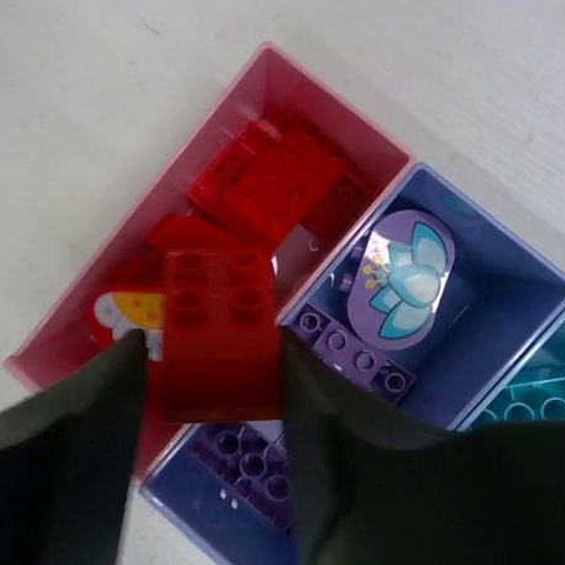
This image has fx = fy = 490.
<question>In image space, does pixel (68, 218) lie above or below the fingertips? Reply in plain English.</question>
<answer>In the picture, pixel (68, 218) is above the fingertips.</answer>
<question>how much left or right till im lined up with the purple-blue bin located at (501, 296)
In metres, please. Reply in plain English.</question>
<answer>The lateral shift required before the jaws line up with the purple-blue bin located at (501, 296) is 0.126 m right.</answer>
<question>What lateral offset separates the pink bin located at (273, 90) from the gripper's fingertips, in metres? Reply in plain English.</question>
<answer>Laterally, the pink bin located at (273, 90) lies away from the gripper tips by 0.026 m right.</answer>
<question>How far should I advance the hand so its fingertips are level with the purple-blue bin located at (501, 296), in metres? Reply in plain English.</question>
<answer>To be level with the purple-blue bin located at (501, 296), the gripper must still advance 0.049 m.</answer>
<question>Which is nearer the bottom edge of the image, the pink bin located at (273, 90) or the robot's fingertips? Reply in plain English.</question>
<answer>The robot's fingertips are nearer the bottom of the image than the pink bin located at (273, 90).</answer>
